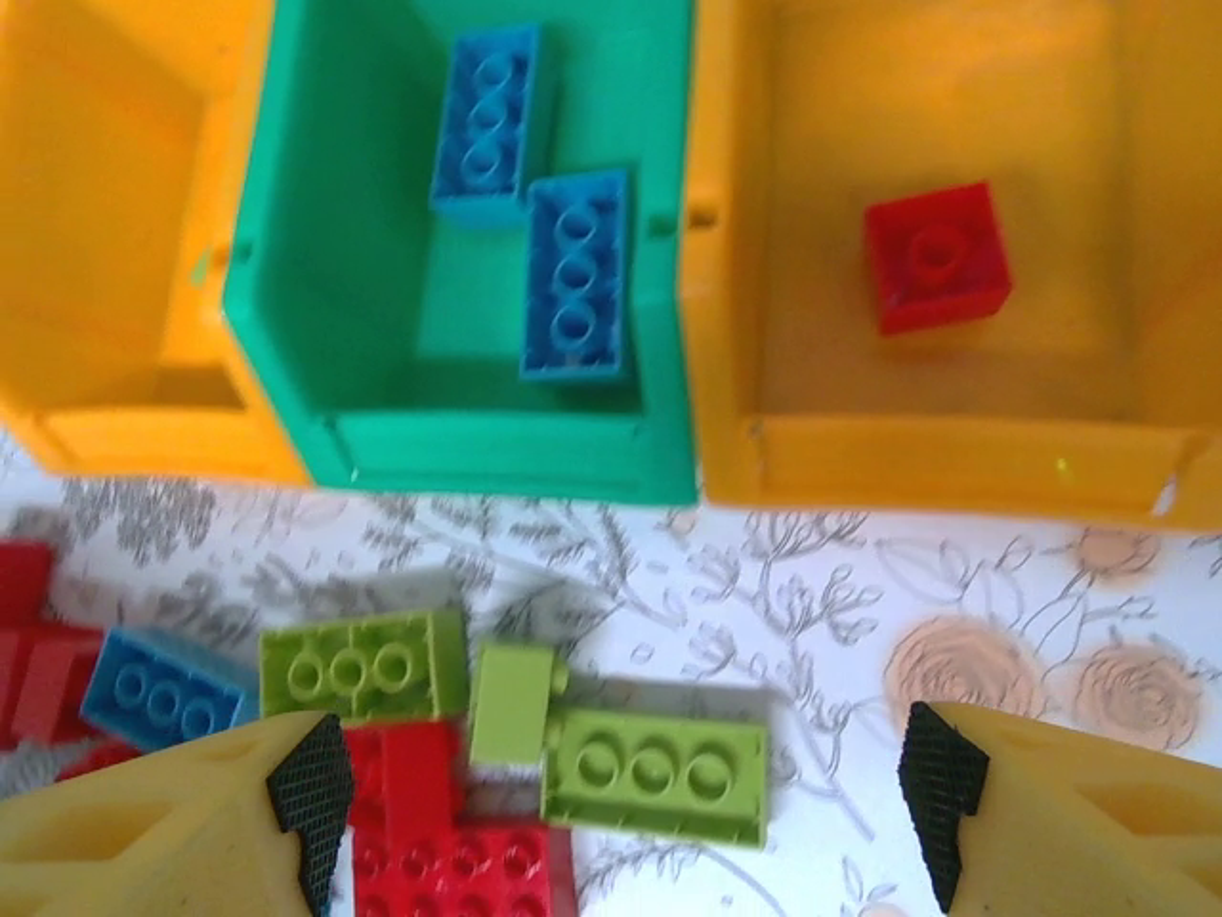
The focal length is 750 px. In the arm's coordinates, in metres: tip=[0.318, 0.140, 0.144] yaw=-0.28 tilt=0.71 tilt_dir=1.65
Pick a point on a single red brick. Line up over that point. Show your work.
Single red brick: at (934, 258)
Where the gripper would land: (755, 673)
Gap right in the picture ≈ 0.058 m
Gap up in the picture ≈ 0.109 m
Picture right, in the arm's axes = (cos(yaw), sin(yaw)) = (cos(-0.28), sin(-0.28)) = (0.961, -0.276)
Picture up, in the arm's axes = (-sin(yaw), cos(yaw)) = (0.276, 0.961)
Move = gap right · picture right + gap up · picture up = 0.058 · (0.961, -0.276) + 0.109 · (0.276, 0.961) = (0.086, 0.089) m
New position = tip + move = (0.318, 0.140) + (0.086, 0.089) = (0.404, 0.229) m
Length of the move = √(0.086² + 0.089²) = 0.124 m
Lined up before moving (within 0.02 m)? 0.124 ≥ 0.02, so no
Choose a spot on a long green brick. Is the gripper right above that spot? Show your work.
Long green brick: at (655, 767)
Where the gripper would land: (755, 673)
Gap right in the picture ≈ -0.028 m
Gap up in the picture ≈ -0.026 m
Picture right, in the arm's axes = (cos(yaw), sin(yaw)) = (cos(-0.28), sin(-0.28)) = (0.961, -0.276)
Picture up, in the arm's axes = (-sin(yaw), cos(yaw)) = (0.276, 0.961)
Move = gap right · picture right + gap up · picture up = -0.028 · (0.961, -0.276) + (-0.026) · (0.276, 0.961) = (-0.034, -0.017) m
New position = tip + move = (0.318, 0.140) + (-0.034, -0.017) = (0.284, 0.123) m
Length of the move = √((-0.034)² + (-0.017)²) = 0.038 m
Lined up (within 0.02 m)? 0.038 ≥ 0.02, so no
